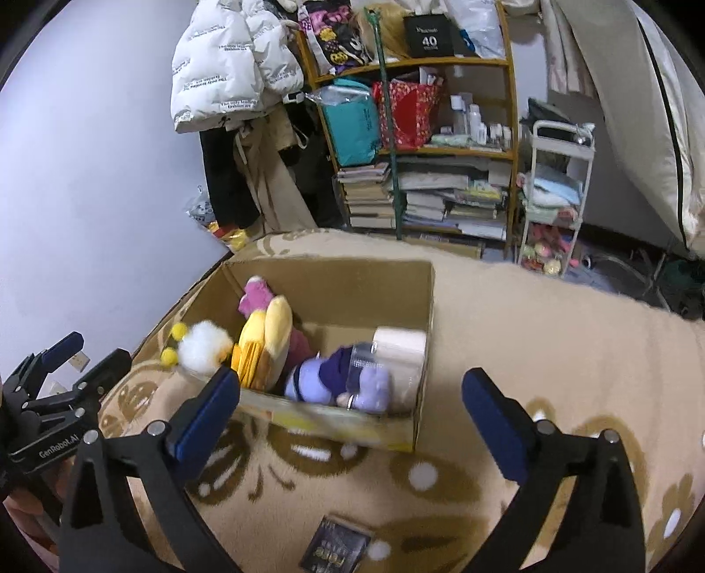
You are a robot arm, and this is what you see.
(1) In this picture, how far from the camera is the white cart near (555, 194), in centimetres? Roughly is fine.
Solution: It's about 60 cm away.
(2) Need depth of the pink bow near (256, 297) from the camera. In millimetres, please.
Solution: The depth is 295 mm.
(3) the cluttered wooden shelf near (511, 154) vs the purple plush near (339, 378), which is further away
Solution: The more distant is the cluttered wooden shelf.
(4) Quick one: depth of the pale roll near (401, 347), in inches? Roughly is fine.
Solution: I'd estimate 9 in.
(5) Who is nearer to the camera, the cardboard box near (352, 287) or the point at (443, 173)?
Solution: The cardboard box near (352, 287) is the nearer one.
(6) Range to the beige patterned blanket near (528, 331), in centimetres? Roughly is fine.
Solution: Depth: 28 cm.
